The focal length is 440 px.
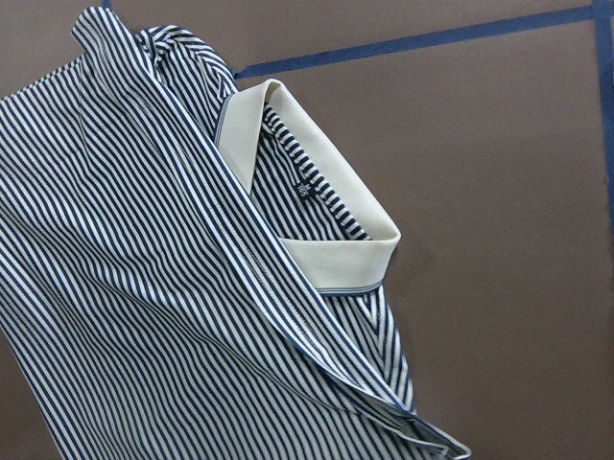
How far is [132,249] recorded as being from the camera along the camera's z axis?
35.4cm

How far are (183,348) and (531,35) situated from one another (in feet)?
1.105

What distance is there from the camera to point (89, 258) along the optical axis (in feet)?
1.200

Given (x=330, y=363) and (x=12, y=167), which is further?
(x=12, y=167)

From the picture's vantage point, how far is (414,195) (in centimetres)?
31.8

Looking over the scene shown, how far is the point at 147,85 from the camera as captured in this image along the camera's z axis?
0.347 metres

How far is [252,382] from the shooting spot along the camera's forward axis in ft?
1.053

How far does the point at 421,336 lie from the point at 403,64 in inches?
7.78

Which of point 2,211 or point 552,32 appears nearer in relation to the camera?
point 552,32

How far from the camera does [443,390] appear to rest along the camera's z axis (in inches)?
12.05

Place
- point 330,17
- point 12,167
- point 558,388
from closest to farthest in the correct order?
point 558,388, point 330,17, point 12,167

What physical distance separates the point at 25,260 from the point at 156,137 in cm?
16.7

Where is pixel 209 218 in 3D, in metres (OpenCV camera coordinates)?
(-0.073, -0.007, 0.329)

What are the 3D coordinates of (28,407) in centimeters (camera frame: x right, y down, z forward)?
(-26.4, 16.9, 41.7)

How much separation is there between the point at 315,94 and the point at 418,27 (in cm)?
8.9

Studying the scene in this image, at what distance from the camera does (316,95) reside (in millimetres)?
342

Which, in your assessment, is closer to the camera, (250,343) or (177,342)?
(250,343)

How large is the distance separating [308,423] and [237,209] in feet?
0.521

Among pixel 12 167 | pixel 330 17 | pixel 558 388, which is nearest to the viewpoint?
pixel 558 388

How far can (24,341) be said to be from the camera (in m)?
0.386

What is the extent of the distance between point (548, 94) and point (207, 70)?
0.248 metres

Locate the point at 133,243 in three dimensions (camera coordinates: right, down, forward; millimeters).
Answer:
(-139, 12, 354)

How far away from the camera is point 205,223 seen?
32.9 centimetres
